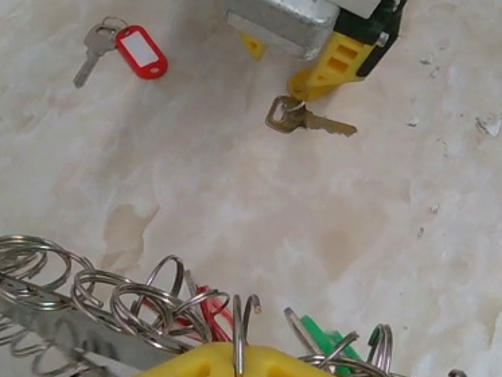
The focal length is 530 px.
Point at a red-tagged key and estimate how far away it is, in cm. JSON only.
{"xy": [137, 47], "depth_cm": 35.1}
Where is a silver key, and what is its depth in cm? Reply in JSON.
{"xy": [101, 35], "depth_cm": 36.5}
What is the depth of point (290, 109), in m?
0.321
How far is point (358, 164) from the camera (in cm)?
29.9
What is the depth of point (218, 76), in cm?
33.8
